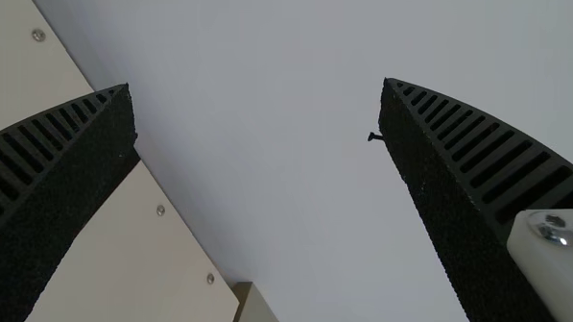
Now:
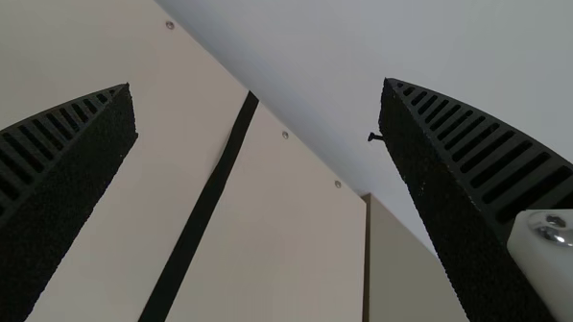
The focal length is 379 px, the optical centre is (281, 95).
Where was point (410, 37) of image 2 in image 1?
[344, 149]
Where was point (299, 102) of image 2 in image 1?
[194, 171]
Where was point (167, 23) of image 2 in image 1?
[35, 32]
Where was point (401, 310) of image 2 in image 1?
out of view
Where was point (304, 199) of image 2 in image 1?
[152, 306]
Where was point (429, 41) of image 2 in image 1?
[364, 162]
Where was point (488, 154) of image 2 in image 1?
on the gripper
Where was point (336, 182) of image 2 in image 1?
[208, 276]
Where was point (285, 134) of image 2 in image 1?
[160, 209]
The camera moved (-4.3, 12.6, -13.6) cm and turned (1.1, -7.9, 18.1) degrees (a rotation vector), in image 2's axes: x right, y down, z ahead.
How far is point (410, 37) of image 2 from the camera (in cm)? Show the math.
Same point in image 1: (344, 149)
Lens distortion: small
Corrected for the turn = (344, 149) rotated by (-1.1, 7.9, -18.1) degrees = (414, 127)
Disparity in y = 127 - 37 = 90 px
Pixels from centre = 127 - 95 = 32 px
Depth = (focal length × move down - pixels from centre × move ahead) / disparity = (379 × 12.6 - 32 × (-13.6)) / 90 = (4775.4 - (-435.2)) / 90 = 5210.6 / 90 = 57.9 cm
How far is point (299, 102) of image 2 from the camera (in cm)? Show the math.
Same point in image 1: (194, 171)
Lens distortion: small
Corrected for the turn = (194, 171) rotated by (-1.1, 7.9, -18.1) degrees = (275, 192)
Disparity in y = 192 - 102 = 90 px
Pixels from centre = 192 - 95 = 97 px
Depth = (focal length × move down - pixels from centre × move ahead) / disparity = (379 × 12.6 - 97 × (-13.6)) / 90 = (4775.4 - (-1319.2)) / 90 = 6094.6 / 90 = 67.7 cm
